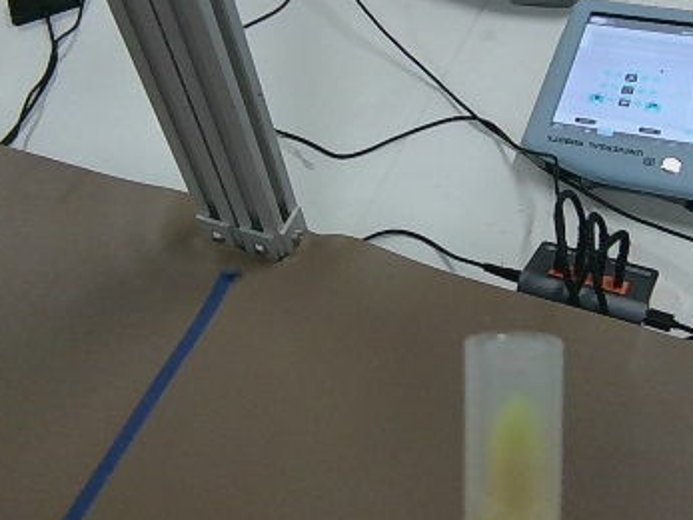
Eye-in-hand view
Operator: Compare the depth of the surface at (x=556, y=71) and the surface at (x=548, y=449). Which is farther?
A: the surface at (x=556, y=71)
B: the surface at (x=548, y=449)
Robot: A
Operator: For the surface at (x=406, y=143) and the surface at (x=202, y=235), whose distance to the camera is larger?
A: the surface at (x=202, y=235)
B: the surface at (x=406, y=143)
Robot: B
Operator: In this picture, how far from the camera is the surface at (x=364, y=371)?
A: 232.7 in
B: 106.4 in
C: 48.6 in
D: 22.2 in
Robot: D
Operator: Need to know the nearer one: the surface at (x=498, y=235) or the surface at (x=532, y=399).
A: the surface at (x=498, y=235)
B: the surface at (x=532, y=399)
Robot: B
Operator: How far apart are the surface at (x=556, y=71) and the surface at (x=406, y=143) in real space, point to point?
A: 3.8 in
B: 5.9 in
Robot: B
